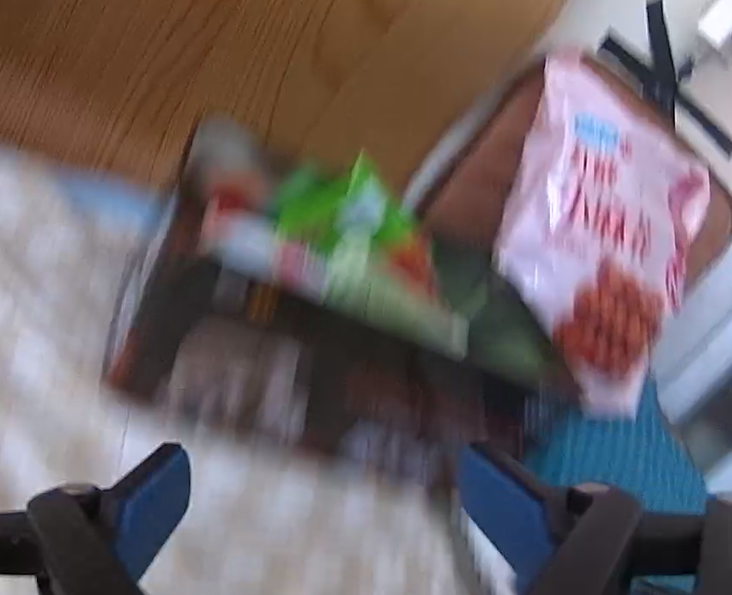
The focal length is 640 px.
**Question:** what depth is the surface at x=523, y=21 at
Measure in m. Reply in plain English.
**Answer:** The surface at x=523, y=21 appears at a camera distance of 0.377 m.

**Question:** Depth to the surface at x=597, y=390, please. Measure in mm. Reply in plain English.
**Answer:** The z-distance from the camera to the surface at x=597, y=390 is 445 mm.

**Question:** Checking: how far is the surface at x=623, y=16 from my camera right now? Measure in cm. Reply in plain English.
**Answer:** The camera sees the surface at x=623, y=16 at a depth of 42.4 cm.

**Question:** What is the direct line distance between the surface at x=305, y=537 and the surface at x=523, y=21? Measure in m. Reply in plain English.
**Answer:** The segment joining the surface at x=305, y=537 and the surface at x=523, y=21 has a length of 0.329 m.

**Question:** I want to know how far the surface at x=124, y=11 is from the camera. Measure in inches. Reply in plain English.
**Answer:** In camera coordinates, the surface at x=124, y=11 has a depth of 12.6 in.

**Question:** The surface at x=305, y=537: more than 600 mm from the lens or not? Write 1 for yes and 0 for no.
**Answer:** 0

